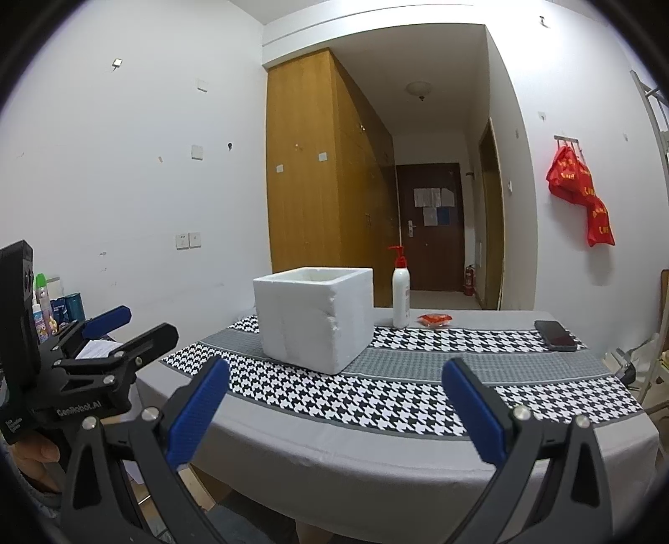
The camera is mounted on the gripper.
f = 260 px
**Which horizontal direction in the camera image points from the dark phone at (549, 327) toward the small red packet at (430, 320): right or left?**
Left

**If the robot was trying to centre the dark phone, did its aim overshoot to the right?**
No

